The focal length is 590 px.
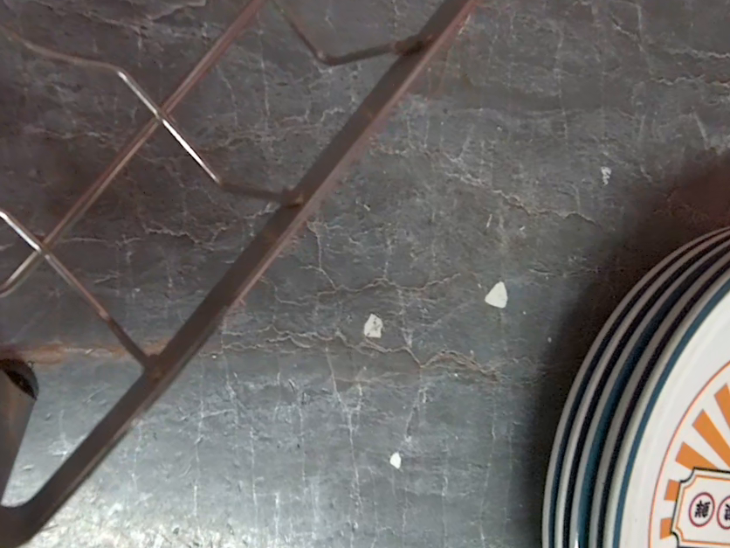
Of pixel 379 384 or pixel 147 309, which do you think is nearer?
pixel 147 309

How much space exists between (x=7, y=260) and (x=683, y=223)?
0.242m

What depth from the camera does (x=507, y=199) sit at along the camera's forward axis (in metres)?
0.218

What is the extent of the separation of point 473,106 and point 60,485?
0.169m

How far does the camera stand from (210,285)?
6.63 inches

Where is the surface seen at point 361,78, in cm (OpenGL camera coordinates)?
(-0.3, 5.6, -18.8)

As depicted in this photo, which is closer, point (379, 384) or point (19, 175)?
point (19, 175)

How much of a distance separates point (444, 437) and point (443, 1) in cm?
13.4

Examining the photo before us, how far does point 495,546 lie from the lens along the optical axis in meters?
0.227

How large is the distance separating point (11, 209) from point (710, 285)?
0.205m

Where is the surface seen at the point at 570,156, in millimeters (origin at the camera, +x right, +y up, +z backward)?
(68, 38, -230)

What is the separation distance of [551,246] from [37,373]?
0.577ft

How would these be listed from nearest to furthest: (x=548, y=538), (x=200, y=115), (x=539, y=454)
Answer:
(x=200, y=115), (x=548, y=538), (x=539, y=454)

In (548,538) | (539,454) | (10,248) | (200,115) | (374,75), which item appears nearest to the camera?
(10,248)

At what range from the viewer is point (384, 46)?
0.191 m

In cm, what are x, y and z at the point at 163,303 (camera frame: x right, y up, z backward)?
(-5.8, -0.8, -16.2)

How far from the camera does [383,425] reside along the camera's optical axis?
201mm

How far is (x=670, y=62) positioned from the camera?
248 millimetres

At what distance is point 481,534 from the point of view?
22.4cm

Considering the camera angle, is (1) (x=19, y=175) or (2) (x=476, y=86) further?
(2) (x=476, y=86)

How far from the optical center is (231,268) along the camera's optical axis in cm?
17.1

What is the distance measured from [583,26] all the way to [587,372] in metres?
0.111

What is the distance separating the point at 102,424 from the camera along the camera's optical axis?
15.6 centimetres
